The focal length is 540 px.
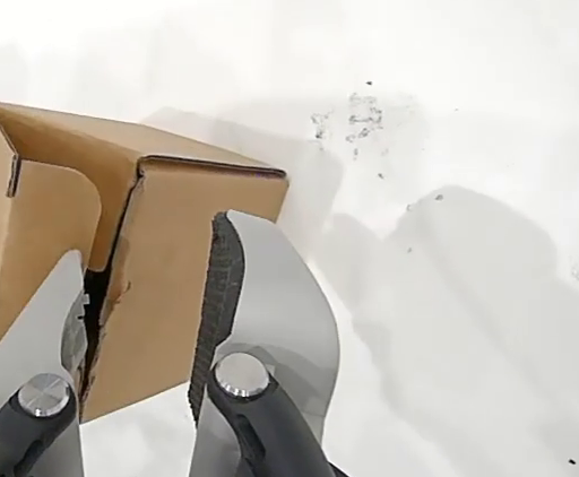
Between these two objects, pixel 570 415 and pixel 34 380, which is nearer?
pixel 34 380

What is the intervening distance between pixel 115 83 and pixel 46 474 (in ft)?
0.65

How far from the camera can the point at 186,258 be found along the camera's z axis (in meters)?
0.15

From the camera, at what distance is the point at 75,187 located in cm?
12.1

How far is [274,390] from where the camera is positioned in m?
0.08

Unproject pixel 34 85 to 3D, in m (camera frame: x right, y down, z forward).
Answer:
(-0.135, -0.080, 0.262)

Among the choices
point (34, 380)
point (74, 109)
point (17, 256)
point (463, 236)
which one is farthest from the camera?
point (74, 109)

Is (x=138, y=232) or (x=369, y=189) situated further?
(x=369, y=189)

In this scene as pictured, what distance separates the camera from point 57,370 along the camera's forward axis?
0.09m

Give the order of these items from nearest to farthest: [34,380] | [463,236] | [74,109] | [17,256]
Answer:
[34,380], [17,256], [463,236], [74,109]

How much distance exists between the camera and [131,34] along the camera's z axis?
0.23 meters

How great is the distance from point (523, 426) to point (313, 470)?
0.383ft

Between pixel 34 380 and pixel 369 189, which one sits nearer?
pixel 34 380

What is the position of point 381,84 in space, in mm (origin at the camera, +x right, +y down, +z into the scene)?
(27, -48, 184)

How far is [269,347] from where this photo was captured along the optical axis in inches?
3.62

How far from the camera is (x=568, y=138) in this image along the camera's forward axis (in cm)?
16.2

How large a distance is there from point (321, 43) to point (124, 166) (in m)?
0.09

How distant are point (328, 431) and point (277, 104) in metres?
0.12

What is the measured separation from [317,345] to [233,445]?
0.088 feet

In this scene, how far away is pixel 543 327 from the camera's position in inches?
6.57

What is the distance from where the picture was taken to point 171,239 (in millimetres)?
141

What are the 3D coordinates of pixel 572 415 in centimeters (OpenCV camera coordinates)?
(7.5, 4.9, 16.4)

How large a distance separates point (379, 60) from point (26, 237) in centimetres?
12.4
